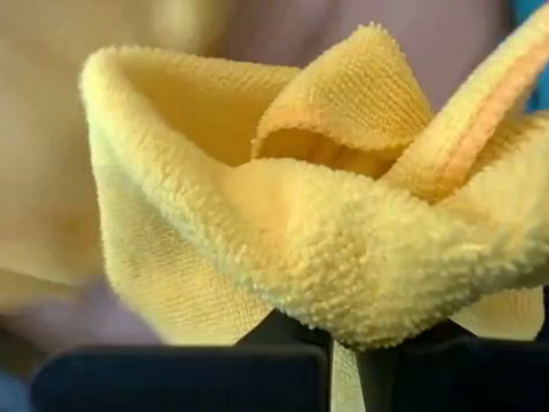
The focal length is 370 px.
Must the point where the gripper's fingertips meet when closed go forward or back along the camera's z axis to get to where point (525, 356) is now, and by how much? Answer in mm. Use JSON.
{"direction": "back", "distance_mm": 75}

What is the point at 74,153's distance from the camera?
21.0cm

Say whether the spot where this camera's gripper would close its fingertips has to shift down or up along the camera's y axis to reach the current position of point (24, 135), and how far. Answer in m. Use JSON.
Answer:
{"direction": "up", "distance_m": 0.056}

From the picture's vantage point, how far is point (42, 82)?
197 millimetres

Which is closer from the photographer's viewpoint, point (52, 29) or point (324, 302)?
point (324, 302)

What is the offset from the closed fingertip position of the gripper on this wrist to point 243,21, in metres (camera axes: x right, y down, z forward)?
(-0.038, -0.126, 0.106)

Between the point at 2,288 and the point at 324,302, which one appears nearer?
the point at 324,302

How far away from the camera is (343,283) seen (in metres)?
0.066

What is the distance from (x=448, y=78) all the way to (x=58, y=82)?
8.65 inches

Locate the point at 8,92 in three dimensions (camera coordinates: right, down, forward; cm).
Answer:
(-12.8, -5.5, 19.0)

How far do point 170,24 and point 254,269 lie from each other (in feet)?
0.596

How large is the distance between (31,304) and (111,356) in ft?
0.804

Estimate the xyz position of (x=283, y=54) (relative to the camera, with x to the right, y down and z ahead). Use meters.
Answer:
(0.005, -0.089, 0.217)

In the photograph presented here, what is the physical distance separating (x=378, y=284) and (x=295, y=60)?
18.2 centimetres

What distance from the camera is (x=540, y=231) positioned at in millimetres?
59

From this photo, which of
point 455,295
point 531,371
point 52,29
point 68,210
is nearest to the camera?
point 531,371

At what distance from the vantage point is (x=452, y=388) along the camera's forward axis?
4.0cm

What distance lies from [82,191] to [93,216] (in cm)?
1.6

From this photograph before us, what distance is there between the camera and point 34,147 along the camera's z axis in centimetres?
20.2

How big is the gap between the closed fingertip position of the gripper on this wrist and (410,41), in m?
0.172

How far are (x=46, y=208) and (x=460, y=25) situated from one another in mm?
261

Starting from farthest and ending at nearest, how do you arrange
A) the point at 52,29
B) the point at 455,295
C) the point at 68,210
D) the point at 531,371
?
the point at 68,210 > the point at 52,29 > the point at 455,295 > the point at 531,371

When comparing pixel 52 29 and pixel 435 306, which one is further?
pixel 52 29

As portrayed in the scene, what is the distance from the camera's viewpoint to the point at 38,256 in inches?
8.59

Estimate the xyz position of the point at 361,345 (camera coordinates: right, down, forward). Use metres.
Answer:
(0.016, 0.025, 0.066)

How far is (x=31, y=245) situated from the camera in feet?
0.705

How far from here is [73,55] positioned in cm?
20.2
